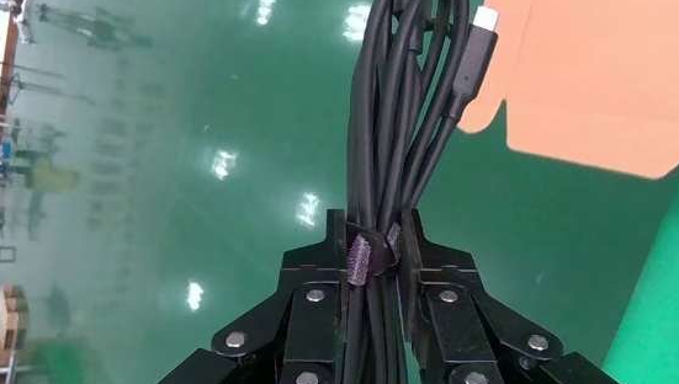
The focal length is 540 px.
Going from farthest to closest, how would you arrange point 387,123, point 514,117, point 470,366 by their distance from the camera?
point 514,117, point 387,123, point 470,366

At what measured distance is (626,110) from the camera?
0.425 m

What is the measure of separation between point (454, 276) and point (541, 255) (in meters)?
0.415

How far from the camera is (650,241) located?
438mm

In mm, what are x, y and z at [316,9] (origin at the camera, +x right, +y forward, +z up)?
(-35, 813, 272)

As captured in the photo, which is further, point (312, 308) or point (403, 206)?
point (403, 206)

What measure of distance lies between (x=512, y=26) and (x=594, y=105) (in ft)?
0.382

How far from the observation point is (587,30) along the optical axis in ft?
1.494

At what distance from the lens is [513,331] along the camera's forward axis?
0.112 meters

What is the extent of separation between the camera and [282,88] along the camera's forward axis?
2.868ft

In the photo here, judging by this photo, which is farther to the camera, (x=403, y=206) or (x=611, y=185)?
(x=611, y=185)

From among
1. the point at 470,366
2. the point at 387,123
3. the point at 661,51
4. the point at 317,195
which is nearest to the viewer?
the point at 470,366

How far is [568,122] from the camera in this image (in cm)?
45.9

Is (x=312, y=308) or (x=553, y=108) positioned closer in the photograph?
(x=312, y=308)

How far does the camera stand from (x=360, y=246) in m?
0.150

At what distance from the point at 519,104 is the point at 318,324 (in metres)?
0.434

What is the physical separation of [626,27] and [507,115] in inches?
5.74

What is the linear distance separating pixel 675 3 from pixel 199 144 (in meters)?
0.889

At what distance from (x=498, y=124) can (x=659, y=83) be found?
170 mm

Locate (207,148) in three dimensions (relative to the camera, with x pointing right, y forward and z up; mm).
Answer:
(-262, 1074, 86)

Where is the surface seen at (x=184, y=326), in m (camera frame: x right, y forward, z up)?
(-0.327, 1.117, -0.285)

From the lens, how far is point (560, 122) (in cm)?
46.4

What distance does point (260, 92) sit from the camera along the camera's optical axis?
928mm
